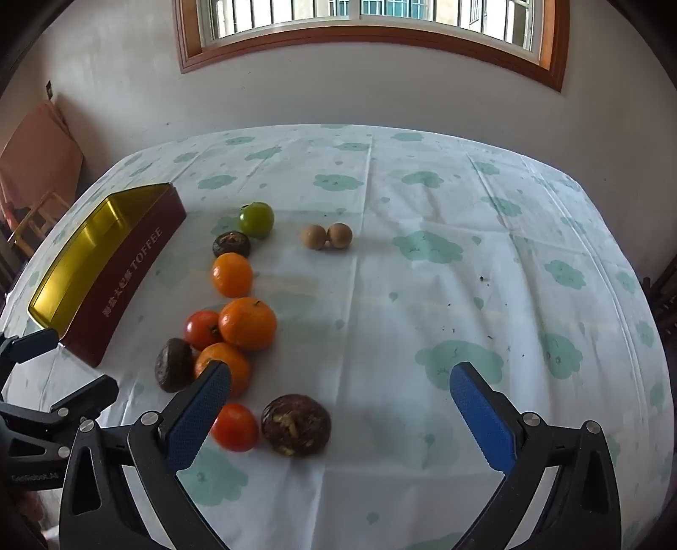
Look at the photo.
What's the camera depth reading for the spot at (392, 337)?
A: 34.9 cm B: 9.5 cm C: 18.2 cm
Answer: C
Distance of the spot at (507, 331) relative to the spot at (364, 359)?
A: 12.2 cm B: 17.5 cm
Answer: A
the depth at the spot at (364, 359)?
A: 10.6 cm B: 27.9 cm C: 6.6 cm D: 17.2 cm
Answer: D
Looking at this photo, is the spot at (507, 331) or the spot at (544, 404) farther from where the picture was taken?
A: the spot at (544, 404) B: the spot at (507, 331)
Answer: B
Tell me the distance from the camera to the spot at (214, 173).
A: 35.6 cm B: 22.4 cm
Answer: A
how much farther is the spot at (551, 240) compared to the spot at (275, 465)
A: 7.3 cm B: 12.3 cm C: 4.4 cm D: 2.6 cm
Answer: B
